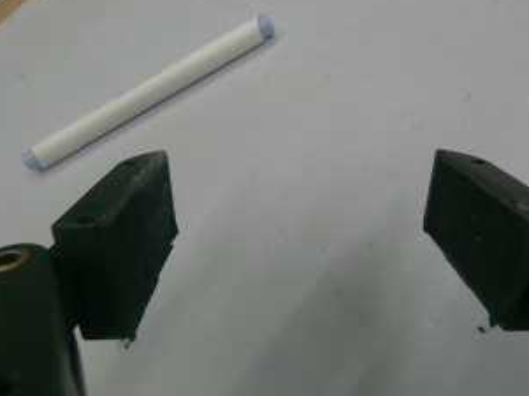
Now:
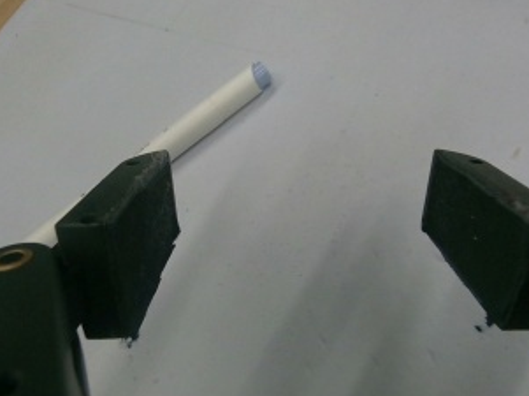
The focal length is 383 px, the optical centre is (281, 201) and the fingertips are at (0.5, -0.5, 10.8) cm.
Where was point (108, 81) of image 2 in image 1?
[132, 27]
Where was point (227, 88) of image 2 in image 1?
[235, 32]
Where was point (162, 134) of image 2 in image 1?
[172, 65]
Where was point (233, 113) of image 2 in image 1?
[237, 56]
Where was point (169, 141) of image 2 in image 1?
[178, 71]
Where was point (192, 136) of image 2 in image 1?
[199, 70]
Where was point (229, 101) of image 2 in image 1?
[235, 44]
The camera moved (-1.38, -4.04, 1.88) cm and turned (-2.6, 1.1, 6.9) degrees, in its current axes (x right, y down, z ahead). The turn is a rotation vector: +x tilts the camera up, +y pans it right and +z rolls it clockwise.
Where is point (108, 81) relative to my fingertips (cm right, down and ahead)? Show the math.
In image 1: (132, 27)
Lens distortion: small
With the camera's turn undone = (132, 27) rotated by (2.6, -1.1, -6.9) degrees = (99, 24)
Parallax in y = 24 - 81 = -57 px
Pixels from centre = 24 - 201 = -177 px
Depth = (focal length * move down - pixels from centre * move ahead) / parallax = (383 * (-4.04) - (-177) * 1.88) / (-57) = (-1547.32 - (-332.76)) / (-57) = -1214.56 / (-57) = 21.3 cm
Right of the camera = (x - centre x) * depth / focal length = (108 - 281) * 21.3 / 383 = -9.6 cm
Down from the camera = (y - centre y) * depth / focal length = (81 - 201) * 21.3 / 383 = -6.7 cm
From the fingertips = (right, down, depth) - fingertips = (-9.6, -6.7, 21.3) - (0.5, -0.5, 10.8) = (-10.1, -6.2, 10.5) cm
Between the fingers? no
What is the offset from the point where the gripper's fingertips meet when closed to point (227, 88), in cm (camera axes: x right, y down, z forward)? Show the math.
In image 1: (235, 32)
Lens distortion: small
With the camera's turn undone = (235, 32) rotated by (2.6, -1.1, -6.9) degrees = (205, 18)
Parallax in y = 18 - 88 = -70 px
Pixels from centre = 18 - 201 = -183 px
Depth = (focal length * move down - pixels from centre * move ahead) / parallax = (383 * (-4.04) - (-183) * 1.88) / (-70) = (-1547.32 - (-344.04)) / (-70) = -1203.28 / (-70) = 17.2 cm
Right of the camera = (x - centre x) * depth / focal length = (227 - 281) * 17.2 / 383 = -2.4 cm
Down from the camera = (y - centre y) * depth / focal length = (88 - 201) * 17.2 / 383 = -5.1 cm
From the fingertips = (right, down, depth) - fingertips = (-2.4, -5.1, 17.2) - (0.5, -0.5, 10.8) = (-2.9, -4.6, 6.4) cm
Between the fingers? no
